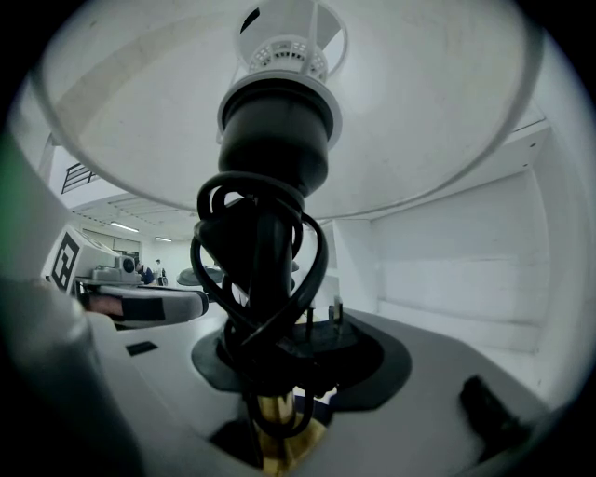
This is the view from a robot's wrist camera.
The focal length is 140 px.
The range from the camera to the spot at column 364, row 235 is sixty-seven centimetres.
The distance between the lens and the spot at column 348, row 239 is sixty-three centimetres.
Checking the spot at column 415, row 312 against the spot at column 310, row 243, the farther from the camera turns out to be the spot at column 310, row 243.
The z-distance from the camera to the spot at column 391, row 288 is sixty centimetres.
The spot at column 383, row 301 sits sixty-two centimetres from the camera.
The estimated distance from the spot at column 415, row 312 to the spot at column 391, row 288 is seventeen centimetres.
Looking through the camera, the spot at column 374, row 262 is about sixty-eight centimetres away.
